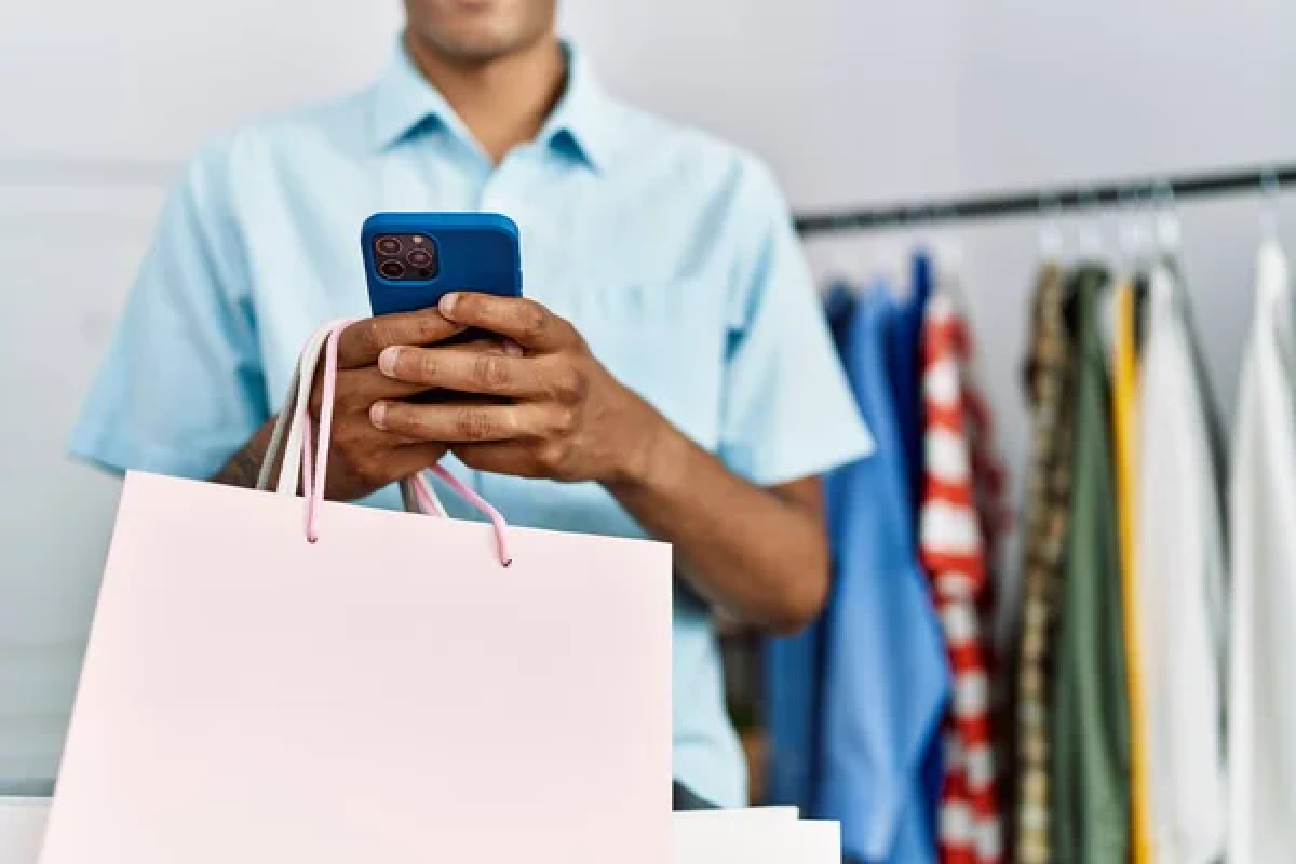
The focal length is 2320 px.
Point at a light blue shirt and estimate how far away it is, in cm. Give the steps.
Position in the image: (590, 260)
Endpoints: (156, 240), (843, 376)
Span in pixels = sqrt((843 - 156)^2 + (376 - 240)^2) = 700 px
Real span: about 50.3 cm
Depth = focal length * real span / span in pixels = 2320 * 50.3 / 700 = 166.7 cm
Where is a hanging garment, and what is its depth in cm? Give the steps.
Position in the image: (957, 590)
Endpoints: (940, 292), (975, 862)
Span in pixels = sqrt((975 - 940)^2 + (862 - 292)^2) = 571 px
Real span: about 57.1 cm
Depth = focal length * real span / span in pixels = 2320 * 57.1 / 571 = 232.0 cm
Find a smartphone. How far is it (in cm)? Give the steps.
Position in the image: (439, 258)
Endpoints: (366, 264), (521, 253)
Span in pixels = sqrt((521 - 366)^2 + (264 - 253)^2) = 155 px
Real span: about 9.1 cm
Depth = focal length * real span / span in pixels = 2320 * 9.1 / 155 = 136.2 cm
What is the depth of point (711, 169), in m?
1.743
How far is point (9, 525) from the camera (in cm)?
181.3
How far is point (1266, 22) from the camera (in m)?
2.398
